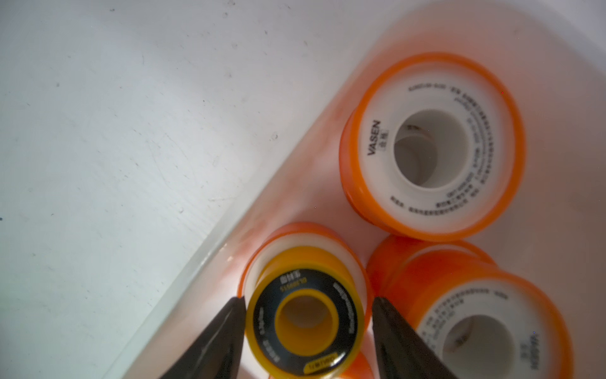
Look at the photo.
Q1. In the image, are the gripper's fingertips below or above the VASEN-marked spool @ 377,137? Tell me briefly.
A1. In the image, the gripper's fingertips are below the VASEN-marked spool @ 377,137.

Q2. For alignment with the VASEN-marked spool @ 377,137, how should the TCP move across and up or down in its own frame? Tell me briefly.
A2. Move the gripper 1.1 inches right and 2.6 inches up.

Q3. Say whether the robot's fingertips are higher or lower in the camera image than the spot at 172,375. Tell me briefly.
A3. The robot's fingertips are higher in the camera image.

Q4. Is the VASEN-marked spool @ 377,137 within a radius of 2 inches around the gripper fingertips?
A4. nope

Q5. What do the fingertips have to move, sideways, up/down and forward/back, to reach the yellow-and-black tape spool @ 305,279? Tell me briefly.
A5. Go 0.0 inches left, 0.9 inches up and 0.2 inches back.

